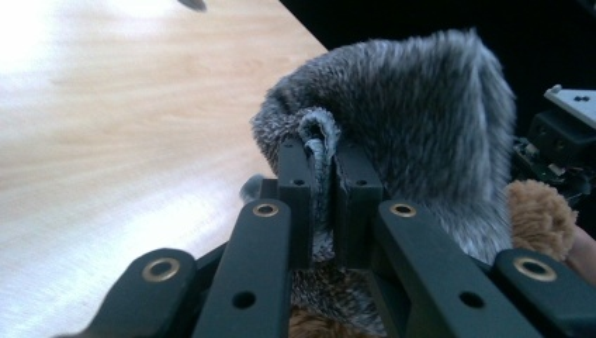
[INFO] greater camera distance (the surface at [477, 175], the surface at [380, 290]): the surface at [477, 175]
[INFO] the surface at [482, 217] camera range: 0.10 metres
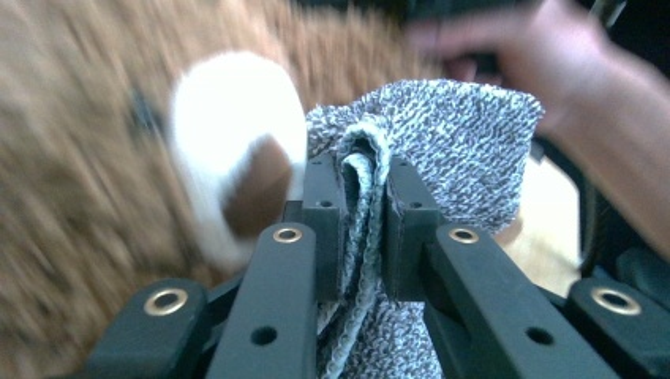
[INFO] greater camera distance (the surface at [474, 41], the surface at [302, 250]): the surface at [474, 41]
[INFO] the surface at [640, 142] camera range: 0.19 metres
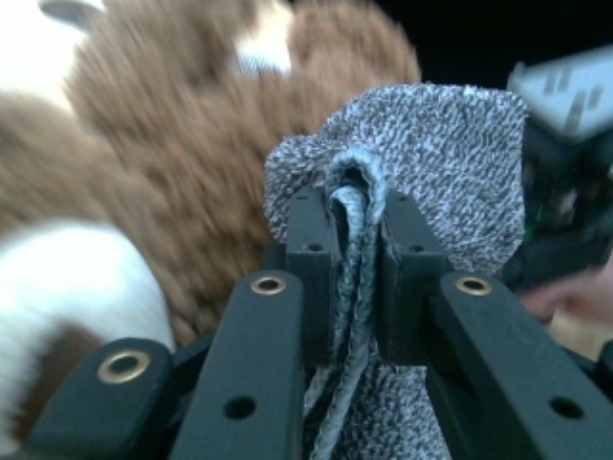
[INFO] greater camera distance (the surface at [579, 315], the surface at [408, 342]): the surface at [579, 315]
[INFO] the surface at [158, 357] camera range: 0.06 metres
